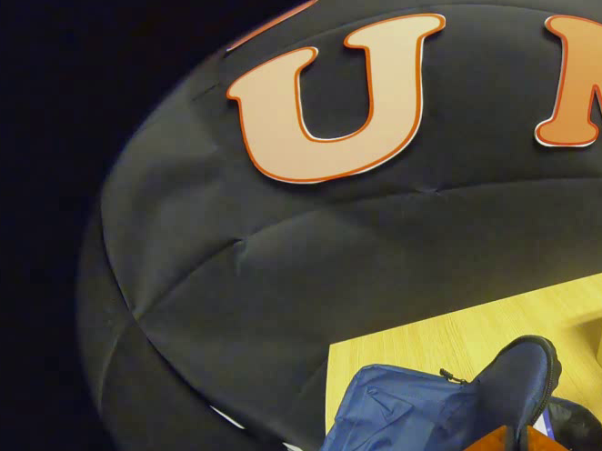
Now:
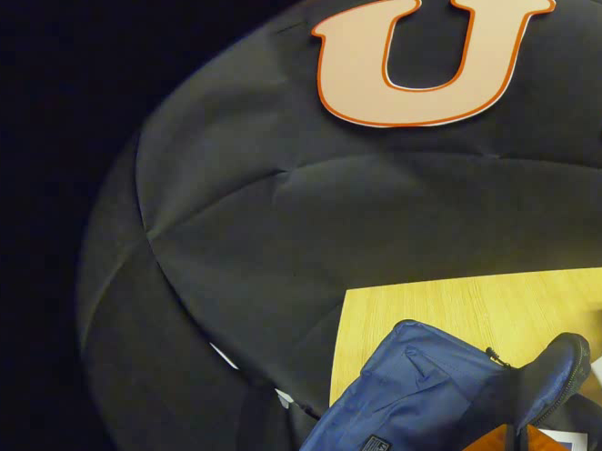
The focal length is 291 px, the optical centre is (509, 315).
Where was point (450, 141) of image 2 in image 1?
[385, 183]
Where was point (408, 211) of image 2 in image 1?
[365, 259]
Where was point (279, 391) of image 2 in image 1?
[288, 444]
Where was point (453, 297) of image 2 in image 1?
[430, 337]
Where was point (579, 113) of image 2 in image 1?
[505, 126]
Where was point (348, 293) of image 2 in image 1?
[332, 347]
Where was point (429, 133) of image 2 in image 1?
[362, 179]
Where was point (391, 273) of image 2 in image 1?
[366, 321]
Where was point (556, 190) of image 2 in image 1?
[504, 211]
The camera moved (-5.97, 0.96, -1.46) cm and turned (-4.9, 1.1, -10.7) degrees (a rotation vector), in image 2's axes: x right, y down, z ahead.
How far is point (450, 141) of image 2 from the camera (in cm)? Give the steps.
Match in image 1: (385, 183)
Lens distortion: too large to triangulate
Depth ≈ 36.3 cm
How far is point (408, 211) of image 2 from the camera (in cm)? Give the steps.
Match in image 1: (365, 259)
Lens distortion: too large to triangulate
Depth ≈ 46.4 cm
